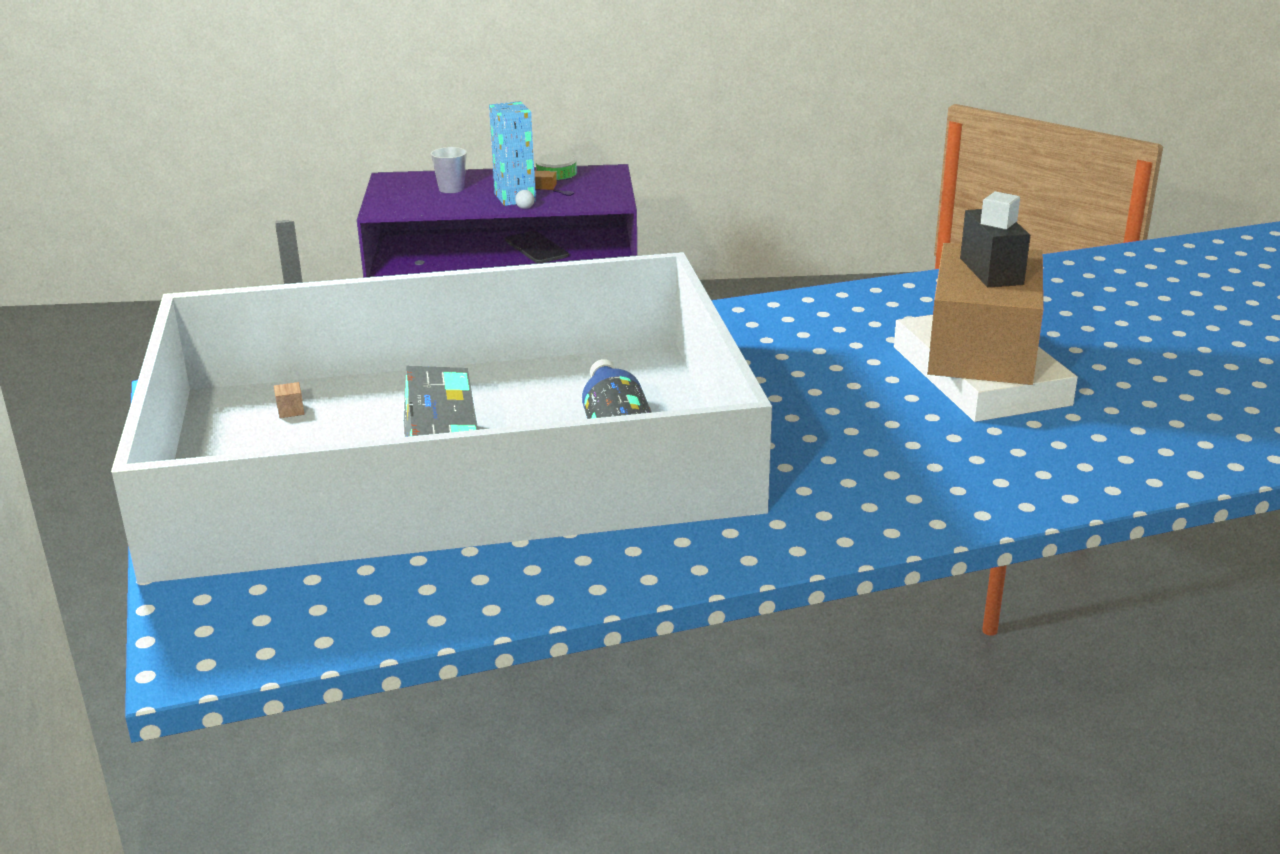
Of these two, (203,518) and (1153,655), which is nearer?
(203,518)

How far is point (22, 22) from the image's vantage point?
11.912 feet

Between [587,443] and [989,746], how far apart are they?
132.8cm

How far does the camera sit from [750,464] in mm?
1336

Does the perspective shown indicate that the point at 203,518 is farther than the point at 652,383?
No

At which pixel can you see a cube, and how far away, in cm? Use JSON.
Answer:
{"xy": [1000, 210], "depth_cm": 150.7}

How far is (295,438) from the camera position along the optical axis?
1505 mm

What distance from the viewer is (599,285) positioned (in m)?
1.64

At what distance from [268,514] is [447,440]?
0.583ft

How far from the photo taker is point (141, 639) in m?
1.20

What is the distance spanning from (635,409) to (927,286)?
61.5 centimetres

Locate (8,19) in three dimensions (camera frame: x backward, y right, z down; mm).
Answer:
(-3625, -1656, -1069)

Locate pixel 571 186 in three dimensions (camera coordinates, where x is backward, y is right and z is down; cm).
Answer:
(-284.4, -14.1, -49.5)

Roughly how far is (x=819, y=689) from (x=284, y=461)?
1448mm

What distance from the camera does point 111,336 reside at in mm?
3814

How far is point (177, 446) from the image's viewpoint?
1493 millimetres

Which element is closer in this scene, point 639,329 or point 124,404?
point 639,329

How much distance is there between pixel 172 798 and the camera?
88.48 inches
